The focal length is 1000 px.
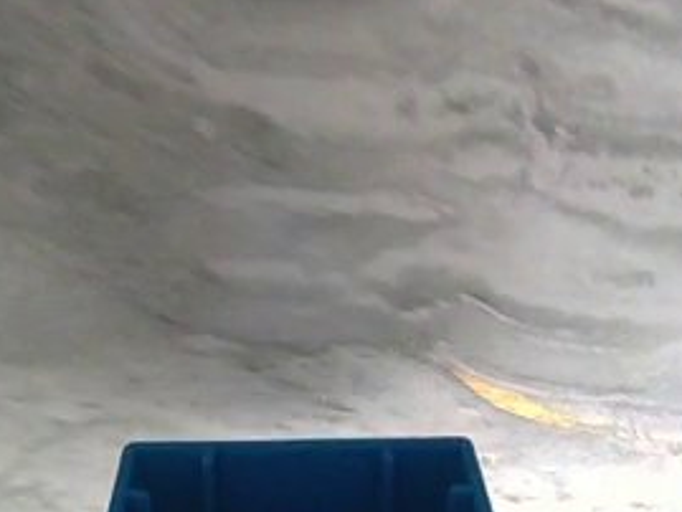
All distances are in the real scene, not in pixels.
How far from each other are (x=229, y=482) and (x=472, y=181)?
2.41 inches

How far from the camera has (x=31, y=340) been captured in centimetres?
13.9

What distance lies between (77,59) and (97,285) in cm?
3.1

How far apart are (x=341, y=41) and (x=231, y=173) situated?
2.3 cm

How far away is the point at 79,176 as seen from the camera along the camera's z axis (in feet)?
0.442

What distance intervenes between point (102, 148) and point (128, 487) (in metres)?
0.060

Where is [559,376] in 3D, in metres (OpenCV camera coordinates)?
(0.031, 0.017, 0.144)

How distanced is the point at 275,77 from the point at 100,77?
2.3 centimetres

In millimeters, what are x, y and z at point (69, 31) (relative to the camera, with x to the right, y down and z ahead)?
(-36, -30, 131)

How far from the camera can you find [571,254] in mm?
141

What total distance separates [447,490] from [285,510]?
0.016m

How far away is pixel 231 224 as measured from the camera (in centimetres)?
13.7

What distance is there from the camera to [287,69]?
134mm

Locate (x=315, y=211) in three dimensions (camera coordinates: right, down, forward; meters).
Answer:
(-0.004, -0.006, 0.138)

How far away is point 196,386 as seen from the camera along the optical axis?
0.463ft

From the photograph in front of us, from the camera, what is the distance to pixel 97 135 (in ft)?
0.439

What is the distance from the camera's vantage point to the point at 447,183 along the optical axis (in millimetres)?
138

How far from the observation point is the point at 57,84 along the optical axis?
5.21 inches
